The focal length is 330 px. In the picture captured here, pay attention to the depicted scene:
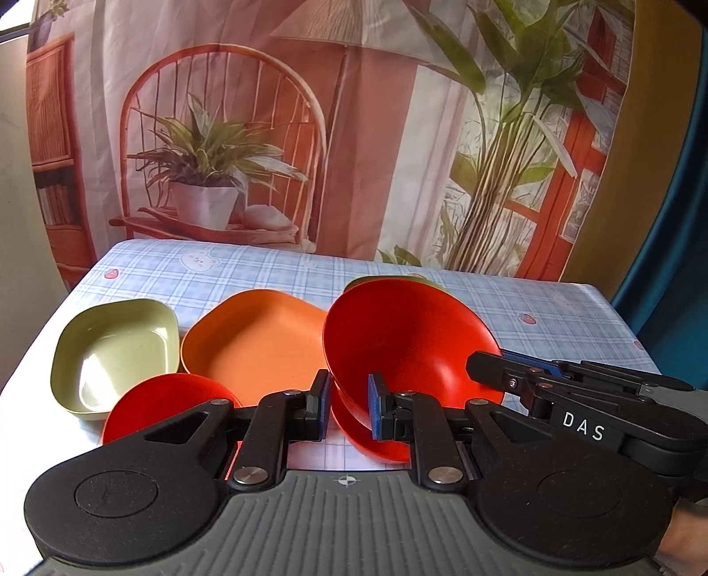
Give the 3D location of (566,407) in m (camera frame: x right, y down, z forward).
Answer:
(0.094, 0.047, 0.114)

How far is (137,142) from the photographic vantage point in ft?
1.560

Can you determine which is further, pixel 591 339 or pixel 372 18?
pixel 591 339

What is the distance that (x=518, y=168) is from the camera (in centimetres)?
48.4

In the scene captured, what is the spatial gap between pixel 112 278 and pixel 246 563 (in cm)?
48.0

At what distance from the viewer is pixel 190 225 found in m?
0.580

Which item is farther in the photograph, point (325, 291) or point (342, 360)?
point (325, 291)

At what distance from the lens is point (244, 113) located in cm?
45.3

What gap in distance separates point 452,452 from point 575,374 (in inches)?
6.02

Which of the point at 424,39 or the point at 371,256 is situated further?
the point at 371,256

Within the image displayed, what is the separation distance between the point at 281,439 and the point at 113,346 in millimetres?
328

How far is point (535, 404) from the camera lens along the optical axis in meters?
0.129

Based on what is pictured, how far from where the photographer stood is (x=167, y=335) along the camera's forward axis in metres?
0.311

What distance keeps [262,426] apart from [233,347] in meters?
0.273

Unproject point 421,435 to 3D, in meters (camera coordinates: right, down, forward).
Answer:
(0.018, 0.034, 0.076)

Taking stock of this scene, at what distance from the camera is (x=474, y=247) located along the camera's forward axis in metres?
0.592

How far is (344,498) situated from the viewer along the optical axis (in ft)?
0.175
